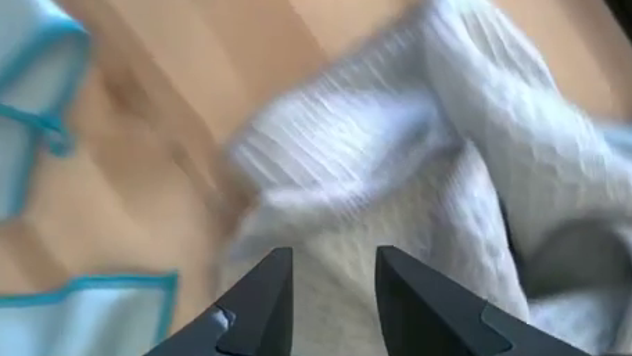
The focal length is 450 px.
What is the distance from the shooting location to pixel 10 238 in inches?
9.00

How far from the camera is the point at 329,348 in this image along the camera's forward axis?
0.190m

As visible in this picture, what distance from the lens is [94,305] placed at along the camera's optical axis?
20.8 cm

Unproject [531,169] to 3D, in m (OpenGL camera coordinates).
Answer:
(0.078, 0.003, -0.166)

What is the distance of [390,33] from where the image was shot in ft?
0.785

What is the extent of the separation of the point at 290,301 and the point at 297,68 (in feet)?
0.564

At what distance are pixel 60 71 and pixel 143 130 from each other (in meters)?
0.050

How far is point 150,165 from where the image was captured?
0.233 metres

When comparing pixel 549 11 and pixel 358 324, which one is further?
pixel 549 11

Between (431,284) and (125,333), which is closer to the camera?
(431,284)

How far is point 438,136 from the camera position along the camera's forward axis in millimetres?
193

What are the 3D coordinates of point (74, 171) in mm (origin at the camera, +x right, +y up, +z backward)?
(-126, 4, -231)

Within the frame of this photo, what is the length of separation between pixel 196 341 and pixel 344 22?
20.9 cm

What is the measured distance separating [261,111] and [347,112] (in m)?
0.046

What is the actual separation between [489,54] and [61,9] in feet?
0.694

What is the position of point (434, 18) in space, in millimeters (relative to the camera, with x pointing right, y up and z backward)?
(51, 69, -199)

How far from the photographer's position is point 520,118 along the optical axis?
169 millimetres

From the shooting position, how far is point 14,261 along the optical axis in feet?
0.749

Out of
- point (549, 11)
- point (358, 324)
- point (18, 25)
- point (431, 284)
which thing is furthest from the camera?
point (549, 11)

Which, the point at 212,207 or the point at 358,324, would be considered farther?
the point at 212,207

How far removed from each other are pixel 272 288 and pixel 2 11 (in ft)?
0.706

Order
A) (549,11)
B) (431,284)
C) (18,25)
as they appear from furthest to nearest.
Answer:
(549,11), (18,25), (431,284)

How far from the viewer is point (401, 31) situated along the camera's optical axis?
0.780 ft
